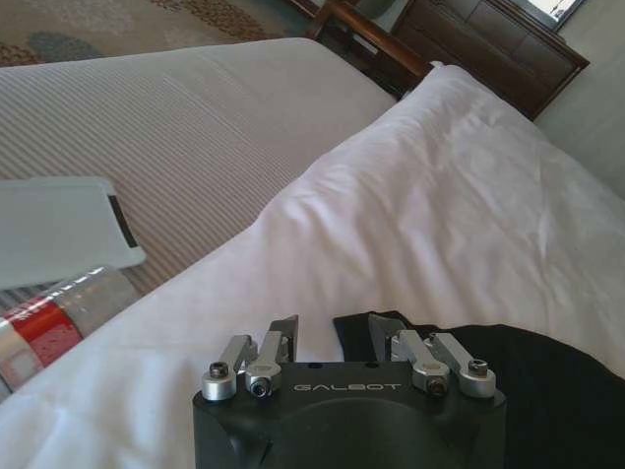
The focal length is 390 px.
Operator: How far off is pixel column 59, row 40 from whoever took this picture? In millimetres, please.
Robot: 1415
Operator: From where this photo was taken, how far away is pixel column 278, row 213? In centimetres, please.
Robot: 36.6
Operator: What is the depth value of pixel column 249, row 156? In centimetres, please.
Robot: 70.6
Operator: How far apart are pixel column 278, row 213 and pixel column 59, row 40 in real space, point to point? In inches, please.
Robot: 60.5
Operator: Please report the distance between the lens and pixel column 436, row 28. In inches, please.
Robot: 99.4
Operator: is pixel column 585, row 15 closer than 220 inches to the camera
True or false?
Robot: true
